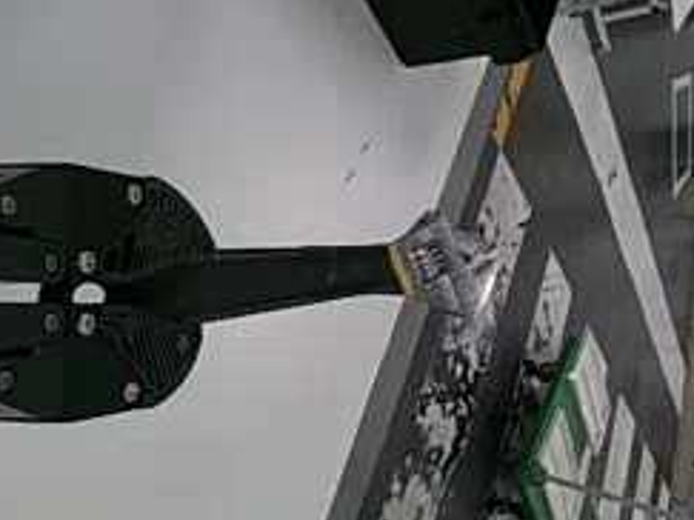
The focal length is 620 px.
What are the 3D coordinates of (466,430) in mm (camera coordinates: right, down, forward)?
(466, 660, 2347)

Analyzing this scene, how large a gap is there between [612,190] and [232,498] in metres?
4.032

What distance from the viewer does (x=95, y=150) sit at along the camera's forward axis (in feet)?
1.273

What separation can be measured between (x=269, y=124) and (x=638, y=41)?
4896 millimetres

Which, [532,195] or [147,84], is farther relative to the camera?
[532,195]

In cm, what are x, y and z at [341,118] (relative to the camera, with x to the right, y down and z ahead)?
(-0.4, -12.8, 57.2)

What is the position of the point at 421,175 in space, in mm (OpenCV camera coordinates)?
(82, -91, 675)

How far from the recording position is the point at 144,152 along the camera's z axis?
0.413 m

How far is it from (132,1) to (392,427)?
1.720 m

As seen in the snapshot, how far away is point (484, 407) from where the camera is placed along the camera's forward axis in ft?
8.102

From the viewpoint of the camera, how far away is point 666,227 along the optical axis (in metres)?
5.453

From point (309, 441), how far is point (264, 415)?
62mm

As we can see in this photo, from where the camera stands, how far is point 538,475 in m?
2.289

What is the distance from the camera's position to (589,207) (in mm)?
3611

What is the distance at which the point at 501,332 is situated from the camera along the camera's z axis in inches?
102.74

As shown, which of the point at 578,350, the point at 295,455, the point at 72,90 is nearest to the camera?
the point at 72,90

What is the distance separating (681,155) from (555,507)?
477.8 centimetres

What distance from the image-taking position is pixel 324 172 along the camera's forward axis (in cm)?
55.4

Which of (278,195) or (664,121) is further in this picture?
(664,121)

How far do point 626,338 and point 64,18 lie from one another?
4562mm

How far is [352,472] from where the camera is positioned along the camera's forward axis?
1796 mm

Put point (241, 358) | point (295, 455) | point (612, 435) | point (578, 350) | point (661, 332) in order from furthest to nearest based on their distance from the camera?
point (661, 332) → point (612, 435) → point (578, 350) → point (295, 455) → point (241, 358)

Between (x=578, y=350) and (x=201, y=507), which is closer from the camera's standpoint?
(x=201, y=507)
